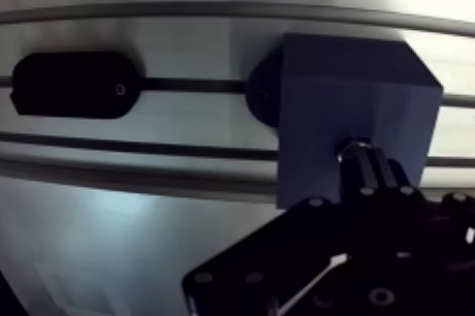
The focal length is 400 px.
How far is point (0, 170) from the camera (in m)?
0.270
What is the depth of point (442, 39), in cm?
23.2
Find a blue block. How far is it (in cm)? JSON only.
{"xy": [361, 91], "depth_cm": 17.3}
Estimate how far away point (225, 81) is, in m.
0.252
